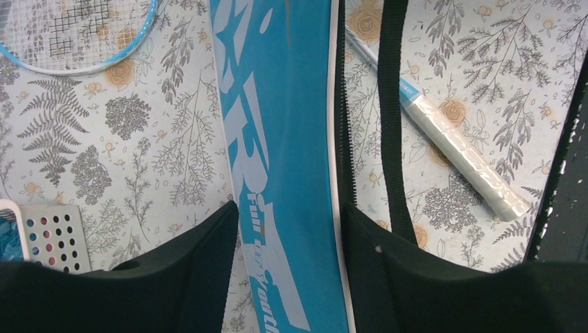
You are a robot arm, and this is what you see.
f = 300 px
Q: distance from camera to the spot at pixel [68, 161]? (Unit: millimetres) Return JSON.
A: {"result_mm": 382}
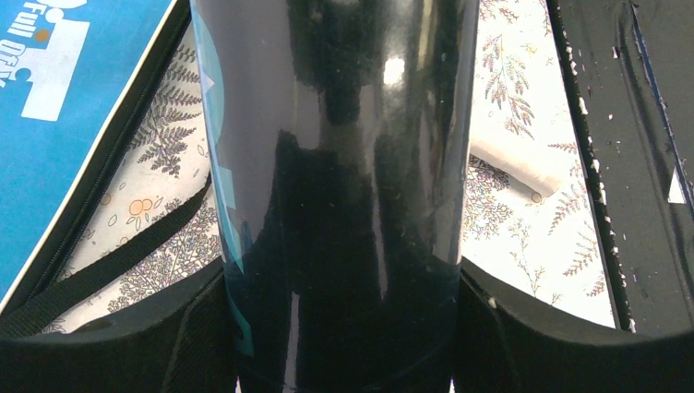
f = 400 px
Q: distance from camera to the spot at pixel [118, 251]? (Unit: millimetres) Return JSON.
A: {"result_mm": 253}
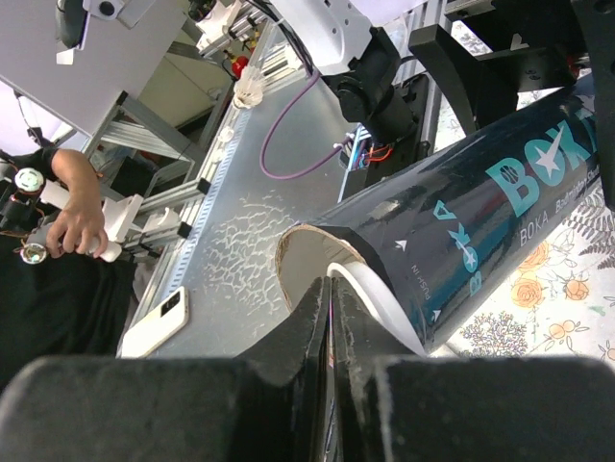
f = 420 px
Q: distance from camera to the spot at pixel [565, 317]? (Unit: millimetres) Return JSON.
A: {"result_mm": 326}
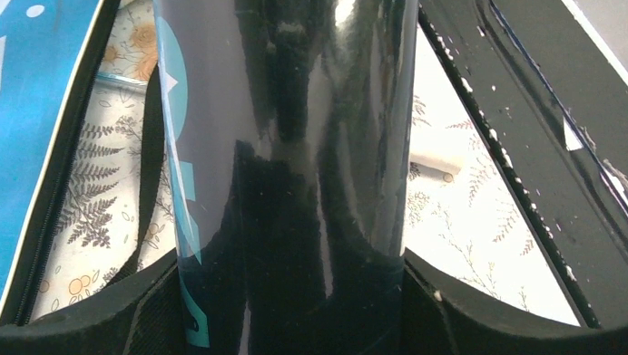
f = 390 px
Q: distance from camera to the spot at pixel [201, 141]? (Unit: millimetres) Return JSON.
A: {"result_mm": 83}
